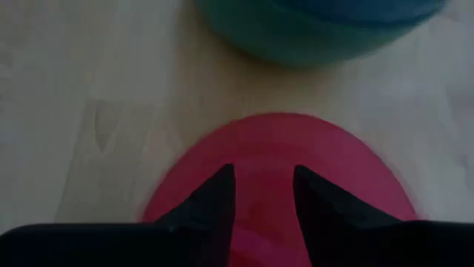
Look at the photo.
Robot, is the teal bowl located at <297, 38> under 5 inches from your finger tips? Yes
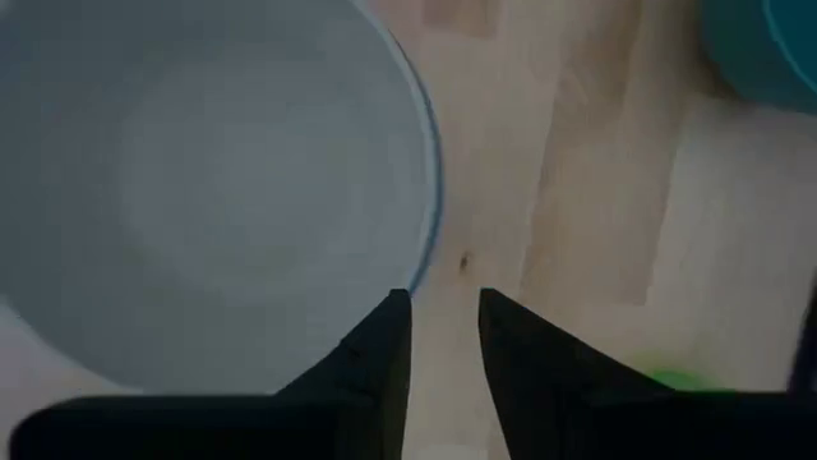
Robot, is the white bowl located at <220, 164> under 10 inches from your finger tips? Yes
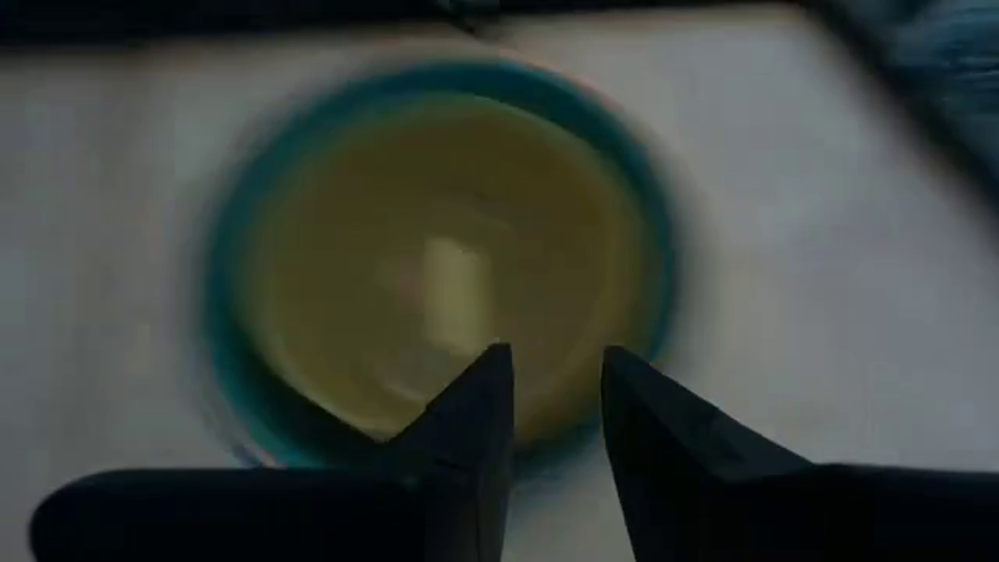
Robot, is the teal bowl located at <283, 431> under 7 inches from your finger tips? Yes
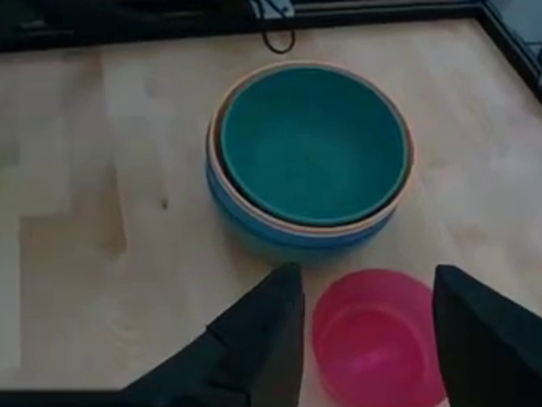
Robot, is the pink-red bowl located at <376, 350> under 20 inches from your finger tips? Yes
